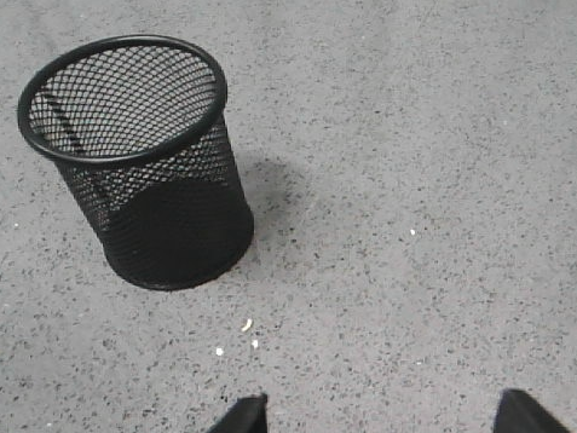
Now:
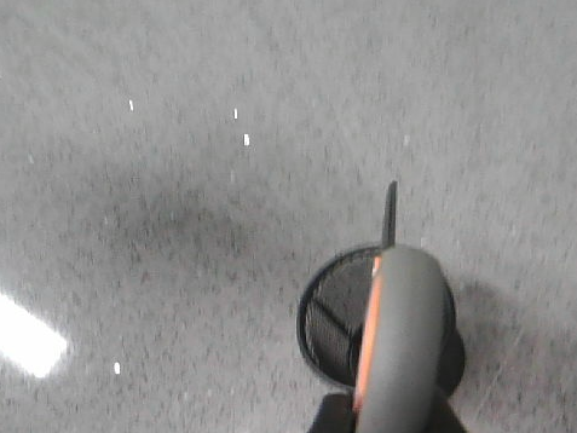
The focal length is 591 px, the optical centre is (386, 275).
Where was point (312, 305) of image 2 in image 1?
[43, 97]
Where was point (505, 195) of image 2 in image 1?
[294, 87]
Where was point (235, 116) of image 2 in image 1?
out of view
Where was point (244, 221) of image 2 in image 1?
out of view
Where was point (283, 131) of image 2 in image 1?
[41, 39]
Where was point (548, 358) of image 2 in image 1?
[346, 217]
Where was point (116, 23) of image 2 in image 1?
out of view
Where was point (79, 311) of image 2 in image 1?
out of view
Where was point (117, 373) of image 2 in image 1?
out of view
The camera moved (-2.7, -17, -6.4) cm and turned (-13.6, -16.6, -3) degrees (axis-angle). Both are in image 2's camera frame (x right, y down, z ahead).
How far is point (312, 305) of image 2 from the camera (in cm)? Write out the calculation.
Same point in image 1: (43, 97)
Lens distortion: small
With the camera's turn undone = (43, 97) rotated by (13.6, 16.6, 3) degrees = (234, -53)
Shift in y = -53 - 305 = -358 px
Pixels from centre = -53 - 275 = -328 px
Depth = (focal length * move down - pixels from centre * move ahead) / shift = (591 * (-17) - (-328) * (-6.4)) / (-358) = (-10047 - 2099.2) / (-358) = -12146.2 / (-358) = 33.9 cm
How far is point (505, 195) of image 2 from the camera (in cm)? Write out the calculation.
Same point in image 1: (294, 87)
Lens distortion: small
With the camera's turn undone = (294, 87) rotated by (13.6, 16.6, 3) degrees = (482, -85)
Shift in y = -85 - 195 = -280 px
Pixels from centre = -85 - 275 = -360 px
Depth = (focal length * move down - pixels from centre * move ahead) / shift = (591 * (-17) - (-360) * (-6.4)) / (-280) = (-10047 - 2304) / (-280) = -12351 / (-280) = 44.1 cm
